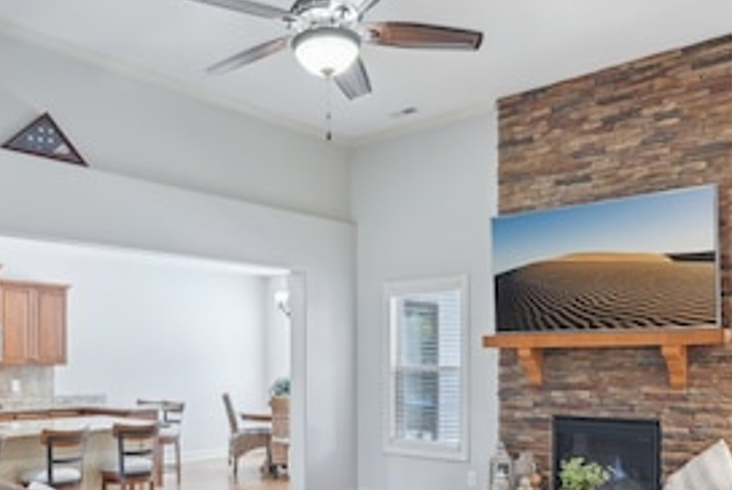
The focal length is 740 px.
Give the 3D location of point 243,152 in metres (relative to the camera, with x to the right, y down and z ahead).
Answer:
(-1.07, -0.75, 6.44)

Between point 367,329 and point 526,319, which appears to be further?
point 367,329

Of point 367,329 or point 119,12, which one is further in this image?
point 367,329

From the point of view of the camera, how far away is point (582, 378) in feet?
18.7

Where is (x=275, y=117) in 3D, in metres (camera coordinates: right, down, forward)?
(-0.82, -1.08, 6.68)

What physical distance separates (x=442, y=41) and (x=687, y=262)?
2.73 meters

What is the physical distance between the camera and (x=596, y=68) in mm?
5846

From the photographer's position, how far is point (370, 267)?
7.19m

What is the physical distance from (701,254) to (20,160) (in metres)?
4.53

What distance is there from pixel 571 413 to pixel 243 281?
6.68m

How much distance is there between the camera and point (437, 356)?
666 centimetres

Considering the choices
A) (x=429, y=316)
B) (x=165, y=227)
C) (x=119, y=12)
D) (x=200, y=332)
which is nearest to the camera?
(x=119, y=12)

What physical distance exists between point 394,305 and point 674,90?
288 cm

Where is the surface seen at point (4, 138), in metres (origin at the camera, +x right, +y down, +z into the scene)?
(-2.36, -0.66, 4.77)

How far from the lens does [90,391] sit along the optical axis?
9.20 metres

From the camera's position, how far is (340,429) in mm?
6880

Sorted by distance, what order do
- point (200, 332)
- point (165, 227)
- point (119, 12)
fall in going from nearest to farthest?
point (119, 12)
point (165, 227)
point (200, 332)

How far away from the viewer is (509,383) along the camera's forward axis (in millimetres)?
6088

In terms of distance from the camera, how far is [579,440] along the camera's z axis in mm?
5635

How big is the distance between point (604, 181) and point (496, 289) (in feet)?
3.66

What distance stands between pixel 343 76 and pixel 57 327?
21.4 ft

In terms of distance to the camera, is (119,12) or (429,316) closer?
(119,12)

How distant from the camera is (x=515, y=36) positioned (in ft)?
16.9
